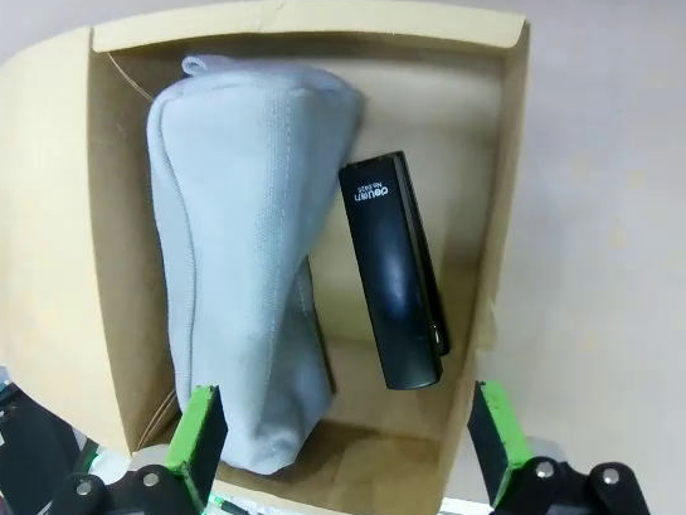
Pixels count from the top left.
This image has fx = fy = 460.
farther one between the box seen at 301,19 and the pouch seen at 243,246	The pouch.
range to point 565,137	8in.
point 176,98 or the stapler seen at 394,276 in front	Point 176,98.
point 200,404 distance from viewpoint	5in.
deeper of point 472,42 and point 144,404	Point 144,404.
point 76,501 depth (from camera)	3in.
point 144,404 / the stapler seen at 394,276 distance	7in.
